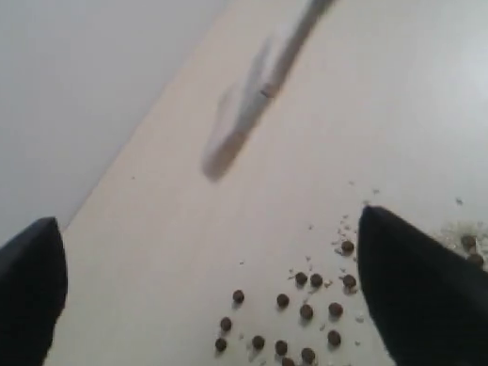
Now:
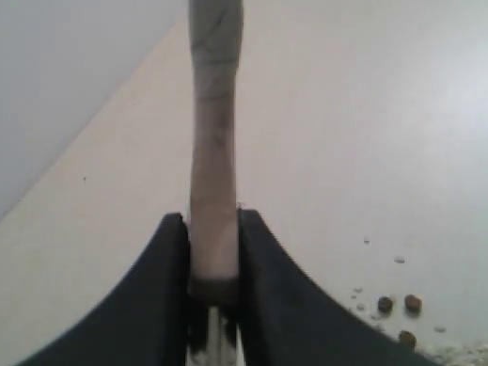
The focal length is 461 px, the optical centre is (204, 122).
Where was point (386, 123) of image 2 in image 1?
[365, 95]
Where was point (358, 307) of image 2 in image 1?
[345, 227]
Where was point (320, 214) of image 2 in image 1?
[316, 171]
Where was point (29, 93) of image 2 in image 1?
[82, 119]
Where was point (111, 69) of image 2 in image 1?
[145, 92]
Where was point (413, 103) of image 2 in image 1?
[386, 76]
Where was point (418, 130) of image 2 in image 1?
[390, 96]
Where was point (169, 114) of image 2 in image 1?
[196, 119]
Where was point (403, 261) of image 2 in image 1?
[378, 191]
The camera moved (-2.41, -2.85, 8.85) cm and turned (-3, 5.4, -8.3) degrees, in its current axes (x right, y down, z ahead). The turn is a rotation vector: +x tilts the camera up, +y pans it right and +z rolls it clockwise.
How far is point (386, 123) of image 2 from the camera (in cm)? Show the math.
Match in image 1: (365, 95)
Lens distortion: small
Corrected for the turn = (365, 95) rotated by (3, -5.4, 8.3) degrees = (322, 92)
Parallax in x = 322 - 386 = -64 px
Pixels from centre = 322 - 204 = 118 px
Depth = (focal length * move right - pixels from centre * move ahead) / parallax = (461 * (-2.41) - 118 * 8.85) / (-64) = (-1111.01 - 1044.3) / (-64) = -2155.31 / (-64) = 33.7 cm
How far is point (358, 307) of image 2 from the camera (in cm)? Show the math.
Match in image 1: (345, 227)
Lens distortion: small
Corrected for the turn = (345, 227) rotated by (3, -5.4, 8.3) degrees = (283, 215)
Parallax in y = 215 - 307 = -92 px
Pixels from centre = 215 - 122 = 93 px
Depth = (focal length * move down - pixels from centre * move ahead) / parallax = (461 * (-2.85) - 93 * 8.85) / (-92) = (-1313.85 - 823.05) / (-92) = -2136.9 / (-92) = 23.2 cm
